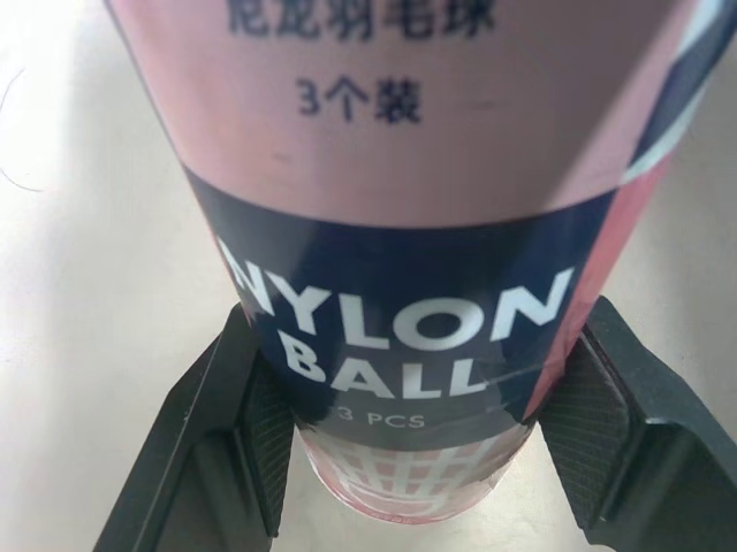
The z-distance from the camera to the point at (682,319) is 12.7 centimetres.
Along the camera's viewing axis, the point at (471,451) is 6.8 centimetres out.
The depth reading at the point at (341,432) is 6.6 centimetres.
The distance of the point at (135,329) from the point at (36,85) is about 11.1 centimetres.
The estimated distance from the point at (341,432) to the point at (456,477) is 2.3 centimetres.
